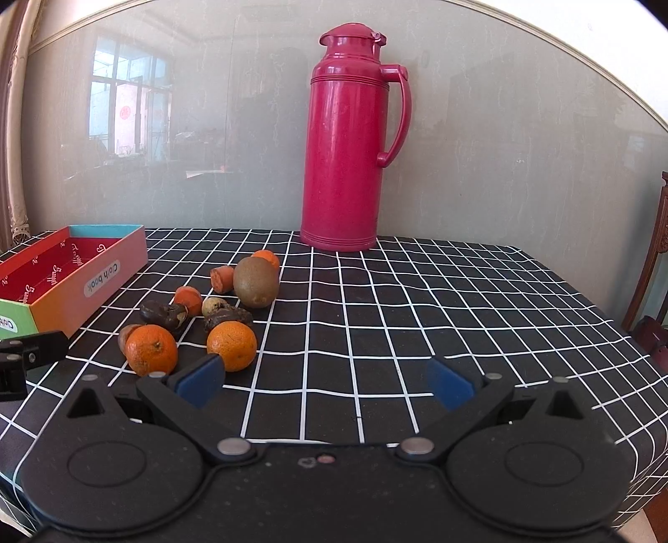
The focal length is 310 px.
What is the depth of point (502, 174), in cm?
55.4
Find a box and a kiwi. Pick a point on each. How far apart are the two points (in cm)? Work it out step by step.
Box: pixel (84, 255), depth ≈ 38.7 cm
Kiwi: pixel (256, 277), depth ≈ 30.3 cm
Difference across the image ≈ 32.4 cm
Depth difference = 38.7 - 30.3 = 8.4 cm
Distance = sqrt(difference across the image^2 + depth difference^2) = sqrt(32.4^2 + 8.4^2) = 33.5 cm
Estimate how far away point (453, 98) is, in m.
0.494
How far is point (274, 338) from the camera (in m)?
0.275
